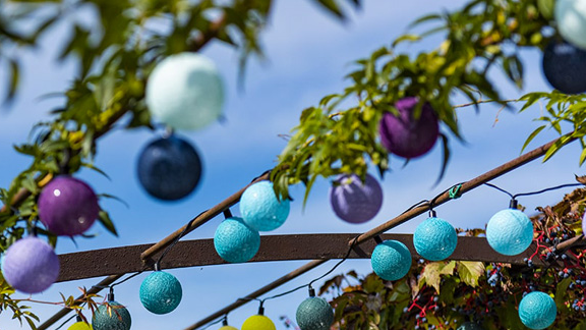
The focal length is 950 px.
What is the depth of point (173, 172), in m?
2.227
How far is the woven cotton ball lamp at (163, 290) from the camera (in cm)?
366.6
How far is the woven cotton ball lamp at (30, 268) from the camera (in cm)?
249.6
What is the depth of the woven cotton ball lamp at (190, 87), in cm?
191.4
